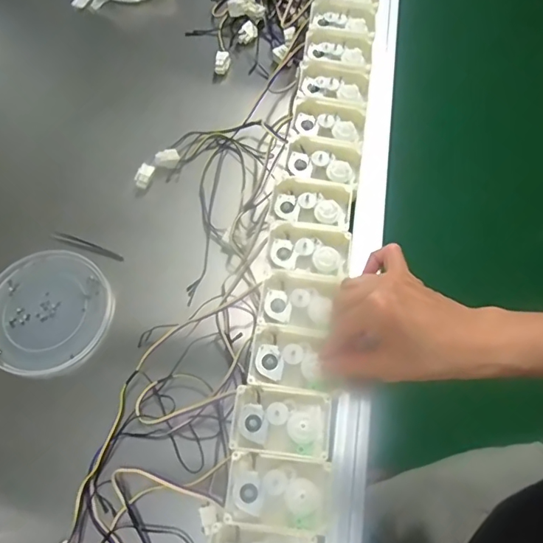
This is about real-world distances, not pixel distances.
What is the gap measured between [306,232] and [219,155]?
298 millimetres

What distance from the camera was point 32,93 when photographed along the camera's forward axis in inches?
48.41

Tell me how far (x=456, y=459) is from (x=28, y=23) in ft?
4.31

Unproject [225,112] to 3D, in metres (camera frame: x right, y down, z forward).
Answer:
(-0.074, -0.255, 0.777)

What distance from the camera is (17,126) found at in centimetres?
121.7

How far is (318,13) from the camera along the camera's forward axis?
1.946 ft

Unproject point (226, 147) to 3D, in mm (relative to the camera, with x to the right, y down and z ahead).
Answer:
(-67, -183, 714)

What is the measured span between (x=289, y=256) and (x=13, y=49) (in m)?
1.11

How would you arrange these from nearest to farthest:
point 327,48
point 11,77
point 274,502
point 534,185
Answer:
point 274,502, point 327,48, point 534,185, point 11,77

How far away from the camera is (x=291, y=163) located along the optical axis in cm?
50.5

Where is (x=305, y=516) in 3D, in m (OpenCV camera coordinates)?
(0.025, 0.185, 0.367)

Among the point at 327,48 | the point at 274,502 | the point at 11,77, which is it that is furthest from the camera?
the point at 11,77

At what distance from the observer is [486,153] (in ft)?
2.19

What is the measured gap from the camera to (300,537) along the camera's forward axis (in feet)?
1.17

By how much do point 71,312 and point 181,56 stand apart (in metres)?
0.56

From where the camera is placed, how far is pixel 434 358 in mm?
338

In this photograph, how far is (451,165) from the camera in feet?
2.32

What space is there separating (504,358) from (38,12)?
131.7 cm

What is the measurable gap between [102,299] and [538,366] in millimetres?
488

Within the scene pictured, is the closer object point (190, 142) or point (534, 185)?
point (534, 185)

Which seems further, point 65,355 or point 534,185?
point 534,185

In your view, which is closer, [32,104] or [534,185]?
[534,185]

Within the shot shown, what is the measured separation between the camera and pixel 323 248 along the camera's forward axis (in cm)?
46.0
